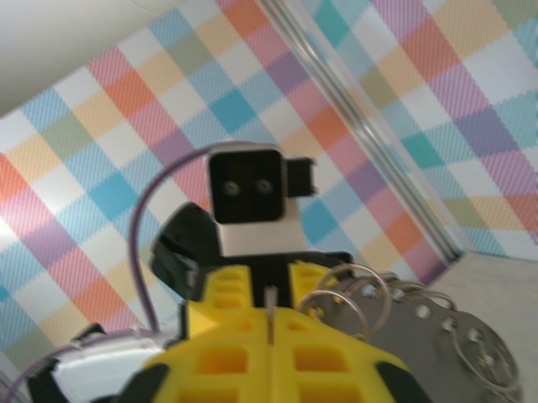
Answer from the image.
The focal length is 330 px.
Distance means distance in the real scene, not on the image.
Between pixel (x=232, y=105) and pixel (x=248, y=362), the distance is 32 inches.
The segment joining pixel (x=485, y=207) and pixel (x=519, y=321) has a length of 9 inches.
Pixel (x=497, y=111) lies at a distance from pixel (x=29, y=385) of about 29 inches.
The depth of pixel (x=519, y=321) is 23 inches.
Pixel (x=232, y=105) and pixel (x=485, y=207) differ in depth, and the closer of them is pixel (x=485, y=207).
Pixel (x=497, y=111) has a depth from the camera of 21 inches.
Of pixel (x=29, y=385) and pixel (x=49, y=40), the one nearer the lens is pixel (x=29, y=385).
